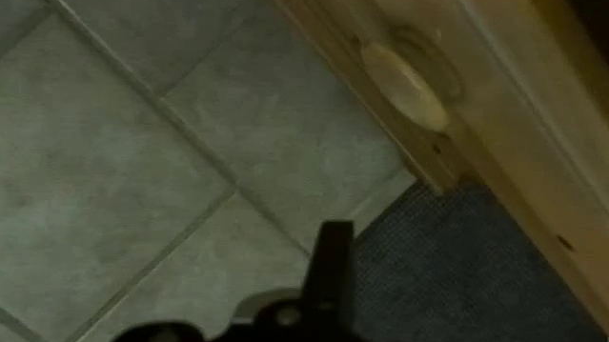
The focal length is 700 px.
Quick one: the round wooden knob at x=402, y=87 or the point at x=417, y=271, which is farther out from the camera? The point at x=417, y=271.
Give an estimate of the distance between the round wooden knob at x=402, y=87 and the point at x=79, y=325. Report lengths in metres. 0.827 metres.
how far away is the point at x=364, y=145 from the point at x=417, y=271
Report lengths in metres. 0.231 metres.
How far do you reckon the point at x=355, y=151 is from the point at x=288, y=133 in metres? 0.104 metres.
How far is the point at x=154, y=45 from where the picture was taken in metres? 0.923 metres.
